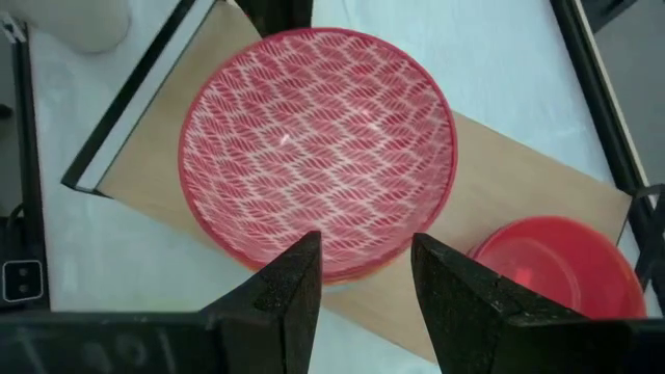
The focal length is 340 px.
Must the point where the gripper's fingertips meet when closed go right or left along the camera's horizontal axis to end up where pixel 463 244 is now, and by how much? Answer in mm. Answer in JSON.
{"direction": "right", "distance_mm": 96}

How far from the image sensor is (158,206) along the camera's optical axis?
0.893 feet

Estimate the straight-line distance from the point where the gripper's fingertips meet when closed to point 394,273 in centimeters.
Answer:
17.7

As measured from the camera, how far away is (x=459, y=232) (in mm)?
278

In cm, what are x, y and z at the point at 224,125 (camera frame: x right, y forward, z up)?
(-5.2, 16.2, 3.0)

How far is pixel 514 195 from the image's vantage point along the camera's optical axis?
11.22 inches

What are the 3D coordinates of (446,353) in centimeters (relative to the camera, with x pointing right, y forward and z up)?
(2.6, 7.9, -3.9)

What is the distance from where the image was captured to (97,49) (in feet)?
1.410

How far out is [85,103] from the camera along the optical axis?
16.98 inches

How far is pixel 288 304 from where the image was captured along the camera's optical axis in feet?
0.208

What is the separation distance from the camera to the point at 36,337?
3.5cm

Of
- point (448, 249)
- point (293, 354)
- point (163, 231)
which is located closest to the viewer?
point (293, 354)

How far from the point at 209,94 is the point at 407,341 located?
23.0 centimetres

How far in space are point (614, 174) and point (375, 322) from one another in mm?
408

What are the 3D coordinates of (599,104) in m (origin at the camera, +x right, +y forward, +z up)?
(0.357, 0.451, 0.114)

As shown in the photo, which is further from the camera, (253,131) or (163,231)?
(163,231)

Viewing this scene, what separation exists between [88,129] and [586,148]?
0.656 metres

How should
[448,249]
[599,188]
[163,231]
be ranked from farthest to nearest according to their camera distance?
1. [163,231]
2. [599,188]
3. [448,249]

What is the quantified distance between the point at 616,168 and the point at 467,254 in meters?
0.328

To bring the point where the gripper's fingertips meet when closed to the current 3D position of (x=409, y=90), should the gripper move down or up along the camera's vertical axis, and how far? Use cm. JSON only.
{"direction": "up", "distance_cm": 6.5}

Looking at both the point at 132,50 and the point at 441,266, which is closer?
the point at 441,266

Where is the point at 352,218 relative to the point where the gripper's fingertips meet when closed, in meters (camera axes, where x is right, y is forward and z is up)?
(-0.001, 0.057, 0.004)

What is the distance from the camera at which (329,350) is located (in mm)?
396

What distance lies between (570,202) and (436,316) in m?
0.270

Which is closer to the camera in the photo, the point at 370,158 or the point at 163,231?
the point at 370,158

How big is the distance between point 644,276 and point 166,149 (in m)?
0.577

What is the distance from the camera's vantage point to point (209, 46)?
0.959 ft
